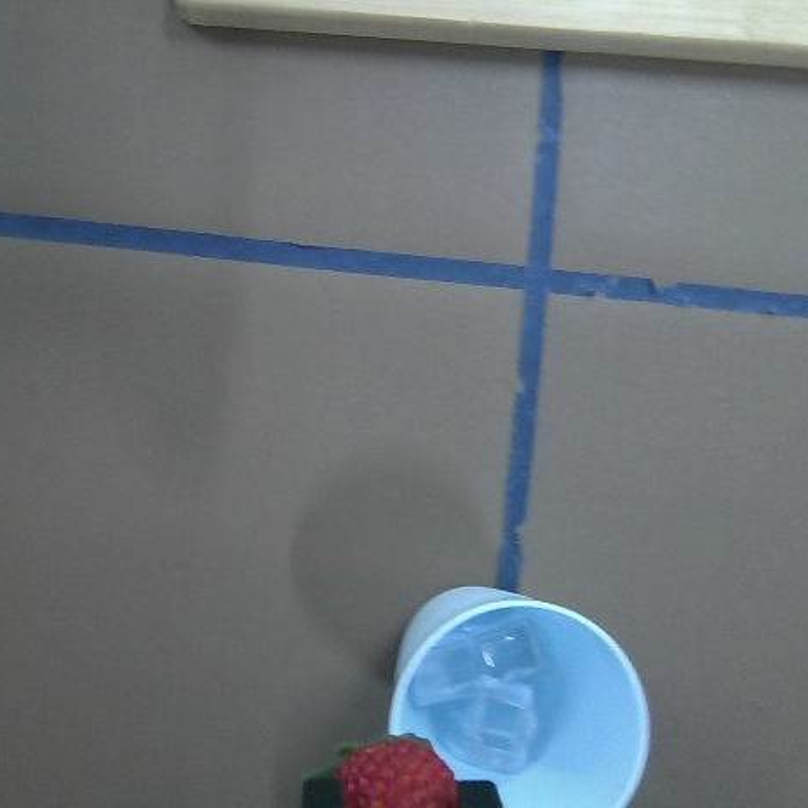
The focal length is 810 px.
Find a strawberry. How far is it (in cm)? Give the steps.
Location: (396, 772)
Opposite edges: (336, 772), (451, 772)
Size in pixels = 451 - 336 = 115 px
Actual size: about 2.4 cm
Depth = focal length * actual size / size in pixels = 810 * 2.4 / 115 = 16.9 cm
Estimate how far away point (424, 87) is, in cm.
33.7
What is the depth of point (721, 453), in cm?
33.2
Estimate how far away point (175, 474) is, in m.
0.325
